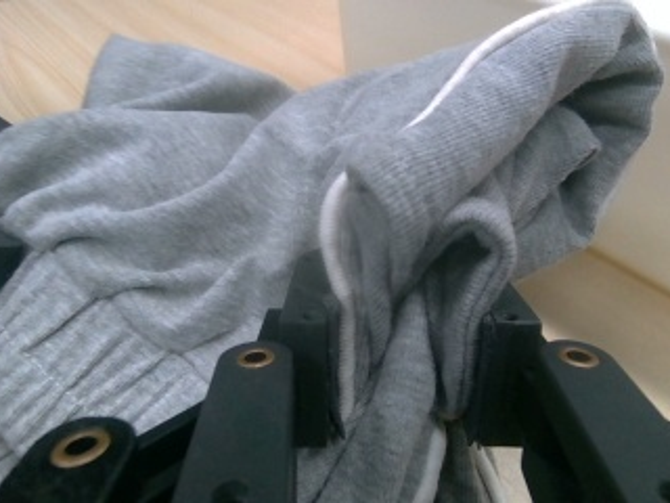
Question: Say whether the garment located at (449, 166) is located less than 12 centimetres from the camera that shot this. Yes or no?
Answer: Yes.

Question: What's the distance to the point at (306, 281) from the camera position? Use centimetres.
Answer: 8.7 centimetres.

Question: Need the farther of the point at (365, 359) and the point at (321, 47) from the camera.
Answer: The point at (321, 47).

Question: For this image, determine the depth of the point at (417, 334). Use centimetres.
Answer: 8.6 centimetres.

